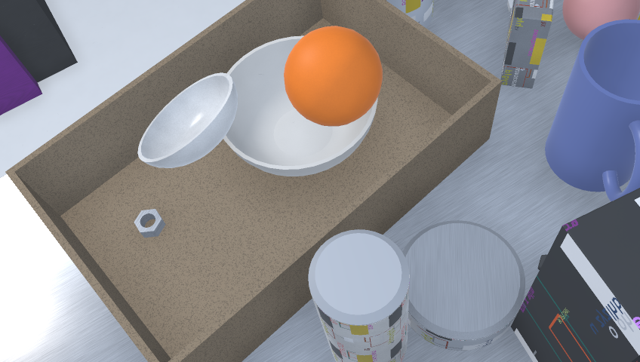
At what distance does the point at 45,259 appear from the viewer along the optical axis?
1.672 ft

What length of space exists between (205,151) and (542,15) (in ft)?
0.864

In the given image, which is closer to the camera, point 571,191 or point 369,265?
point 369,265

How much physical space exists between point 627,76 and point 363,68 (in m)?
0.192

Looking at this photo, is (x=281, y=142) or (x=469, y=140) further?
(x=281, y=142)

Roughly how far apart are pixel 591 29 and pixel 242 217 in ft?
1.048

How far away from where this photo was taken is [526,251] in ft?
1.541

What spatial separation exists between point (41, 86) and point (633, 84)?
1.750m

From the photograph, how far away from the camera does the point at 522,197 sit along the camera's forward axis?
0.491m

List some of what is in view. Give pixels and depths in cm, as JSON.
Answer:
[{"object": "can", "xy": [361, 296], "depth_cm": 32.7}, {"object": "box", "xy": [526, 41], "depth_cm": 49.2}]

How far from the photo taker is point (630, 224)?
298 millimetres

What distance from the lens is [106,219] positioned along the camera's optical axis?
518 mm

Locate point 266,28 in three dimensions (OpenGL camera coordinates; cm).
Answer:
(-4.6, 13.1, -55.3)

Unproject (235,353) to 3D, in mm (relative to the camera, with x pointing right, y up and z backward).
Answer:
(-57, -116, -433)

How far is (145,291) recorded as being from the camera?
48.3cm

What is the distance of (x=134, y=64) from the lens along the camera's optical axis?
1.867 m

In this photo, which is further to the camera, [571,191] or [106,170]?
[106,170]

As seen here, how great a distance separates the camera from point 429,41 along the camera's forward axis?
0.485m
